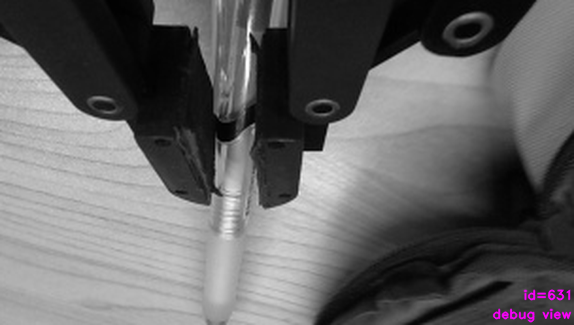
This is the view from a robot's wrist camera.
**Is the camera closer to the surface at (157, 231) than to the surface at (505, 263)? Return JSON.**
{"estimate": false}

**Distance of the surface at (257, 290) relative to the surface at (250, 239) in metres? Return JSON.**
{"estimate_m": 0.02}

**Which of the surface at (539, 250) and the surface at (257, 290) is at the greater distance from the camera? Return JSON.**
{"estimate": "surface at (257, 290)"}

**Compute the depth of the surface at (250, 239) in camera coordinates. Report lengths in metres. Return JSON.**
{"estimate_m": 0.15}

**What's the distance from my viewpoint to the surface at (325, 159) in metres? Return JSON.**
{"estimate_m": 0.13}

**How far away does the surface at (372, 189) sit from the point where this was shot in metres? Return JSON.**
{"estimate_m": 0.14}

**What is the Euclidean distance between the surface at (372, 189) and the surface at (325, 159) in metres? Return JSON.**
{"estimate_m": 0.02}

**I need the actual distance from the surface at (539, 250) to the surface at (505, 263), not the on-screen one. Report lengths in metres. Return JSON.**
{"estimate_m": 0.01}

